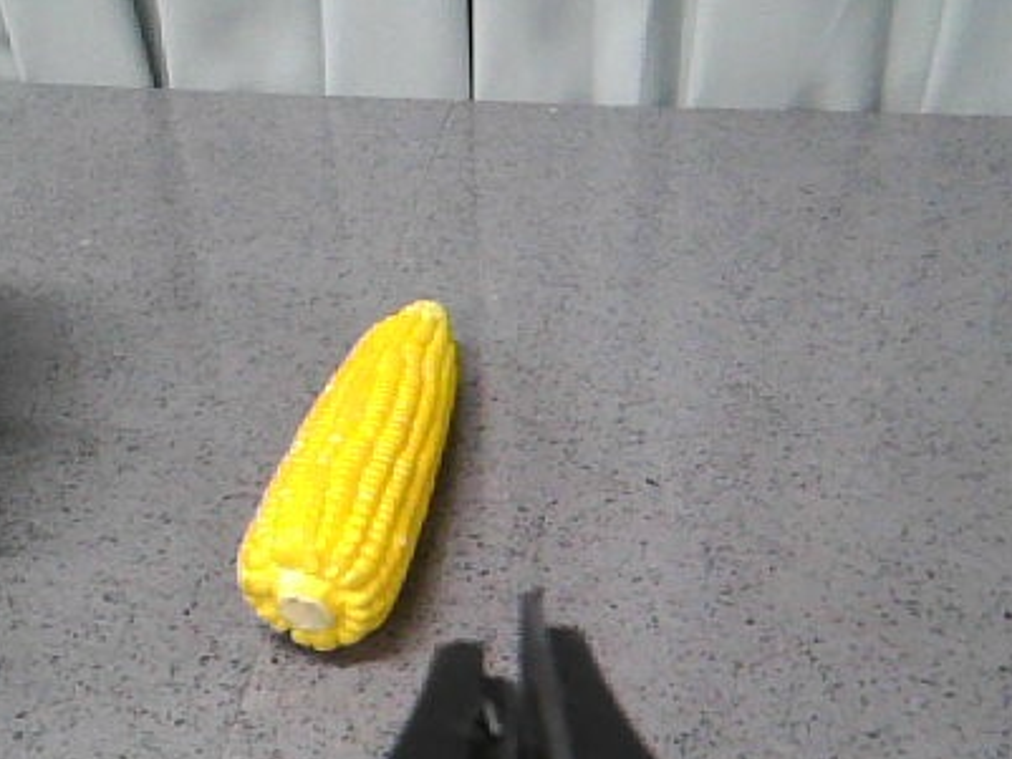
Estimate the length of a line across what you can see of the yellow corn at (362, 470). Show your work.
Physical span ~ 4.8 cm
Endpoints: (294, 439), (427, 500)
Apparent span = sqrt((427 - 294)**2 + (500 - 439)**2) = 146 px
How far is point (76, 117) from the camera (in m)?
0.739
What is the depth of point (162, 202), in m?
0.650
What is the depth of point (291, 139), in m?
0.714
